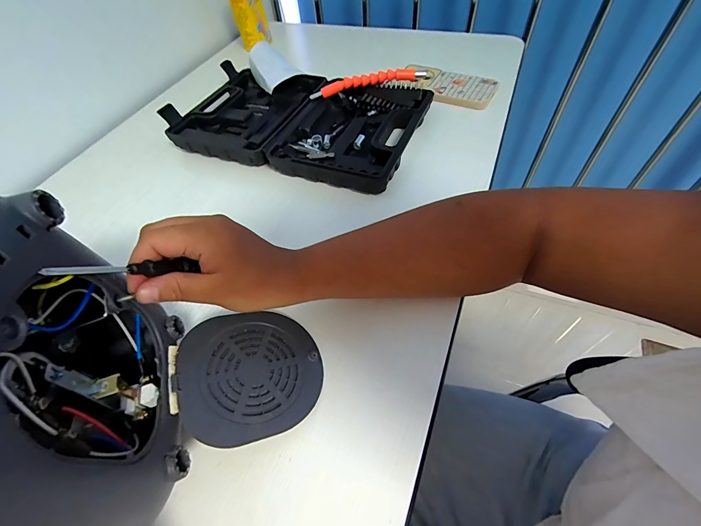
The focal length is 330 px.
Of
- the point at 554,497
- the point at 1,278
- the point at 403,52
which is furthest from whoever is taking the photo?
the point at 403,52

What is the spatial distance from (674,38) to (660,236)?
0.753m

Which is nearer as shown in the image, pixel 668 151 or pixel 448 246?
pixel 448 246

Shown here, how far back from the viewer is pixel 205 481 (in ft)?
0.798

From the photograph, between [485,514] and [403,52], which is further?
[403,52]

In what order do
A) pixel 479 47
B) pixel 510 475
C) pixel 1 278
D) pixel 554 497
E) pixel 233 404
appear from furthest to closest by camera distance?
pixel 479 47
pixel 510 475
pixel 554 497
pixel 233 404
pixel 1 278

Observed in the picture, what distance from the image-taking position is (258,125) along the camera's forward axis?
1.644ft

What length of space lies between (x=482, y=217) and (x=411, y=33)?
2.106ft

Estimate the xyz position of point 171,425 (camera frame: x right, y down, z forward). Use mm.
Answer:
(-119, 108, 220)

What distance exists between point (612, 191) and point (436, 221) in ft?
0.440

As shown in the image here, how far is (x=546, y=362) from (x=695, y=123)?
63.2 cm

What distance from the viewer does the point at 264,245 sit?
0.251m

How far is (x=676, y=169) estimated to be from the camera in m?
0.819

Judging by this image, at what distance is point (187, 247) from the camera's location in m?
0.214

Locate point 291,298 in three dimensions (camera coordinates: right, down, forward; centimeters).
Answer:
(-4.4, 2.7, 24.8)

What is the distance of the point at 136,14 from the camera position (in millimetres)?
931

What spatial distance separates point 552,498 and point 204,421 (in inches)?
13.63

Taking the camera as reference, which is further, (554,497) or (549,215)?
(554,497)

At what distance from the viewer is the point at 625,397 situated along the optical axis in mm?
212

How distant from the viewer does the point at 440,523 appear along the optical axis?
1.327 ft

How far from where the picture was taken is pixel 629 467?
204 mm

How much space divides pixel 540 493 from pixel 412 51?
85.8cm

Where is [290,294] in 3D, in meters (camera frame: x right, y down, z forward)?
(-0.045, 0.024, 0.245)
